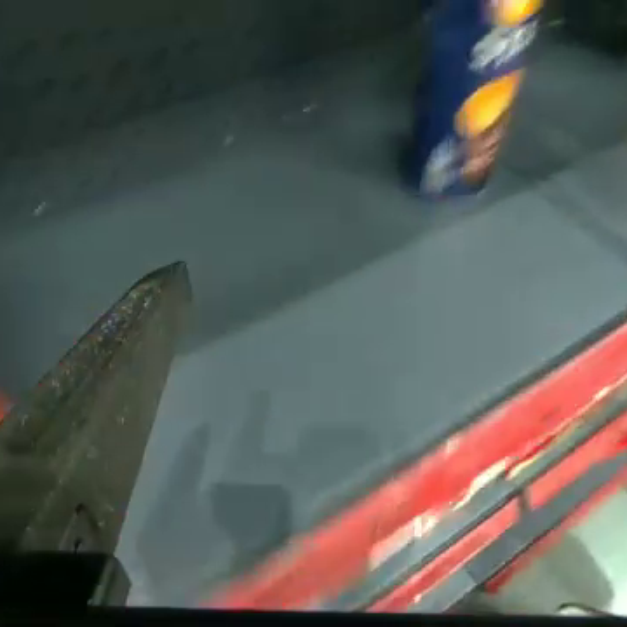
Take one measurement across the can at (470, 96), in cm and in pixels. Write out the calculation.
Physical size: about 6.0 cm
Edges: (418, 89), (511, 102)
Apparent size = sqrt((511 - 418)^2 + (102 - 89)^2) = 94 px
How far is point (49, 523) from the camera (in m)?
0.07
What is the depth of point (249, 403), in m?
0.32
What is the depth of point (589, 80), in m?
0.54
